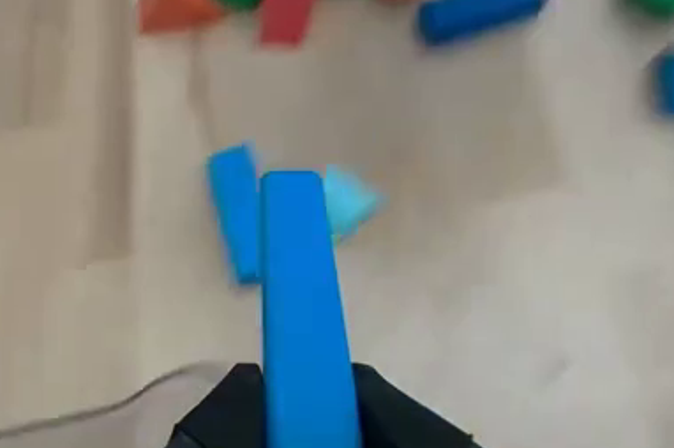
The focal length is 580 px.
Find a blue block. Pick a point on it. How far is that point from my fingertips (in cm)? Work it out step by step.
Where the fingertips would meet: pixel (317, 384), depth ~ 10.9 cm
Blue block: pixel (309, 378), depth ~ 9.4 cm
Ahead = object depth - fingertip depth = 9.4 - 10.9 = -1.5 cm
Right of the fingertips ~ -0.3 cm
Down from the fingertips ~ -0.4 cm
Total distance = sqrt(ahead**2 + right**2 + down**2) = sqrt((-1.5)**2 + (-0.3)**2 + (-0.4)**2) = 1.6 cm
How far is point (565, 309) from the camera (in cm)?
27.3
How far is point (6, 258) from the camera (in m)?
0.33
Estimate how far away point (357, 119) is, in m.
0.33
